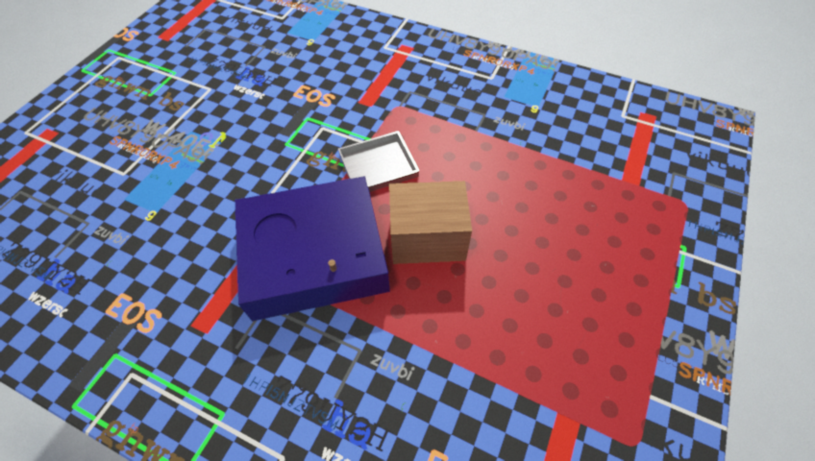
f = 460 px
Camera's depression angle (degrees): 58
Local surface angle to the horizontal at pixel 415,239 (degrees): 90
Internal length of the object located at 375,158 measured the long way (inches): 3.0
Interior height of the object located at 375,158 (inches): 0.4
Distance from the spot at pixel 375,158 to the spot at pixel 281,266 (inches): 7.6
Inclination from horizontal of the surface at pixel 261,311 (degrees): 90
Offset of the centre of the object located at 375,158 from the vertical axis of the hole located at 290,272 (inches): 7.2
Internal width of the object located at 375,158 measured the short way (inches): 2.6
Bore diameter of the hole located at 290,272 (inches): 0.3
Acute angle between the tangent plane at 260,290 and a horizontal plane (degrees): 0
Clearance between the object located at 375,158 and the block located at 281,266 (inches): 0.3
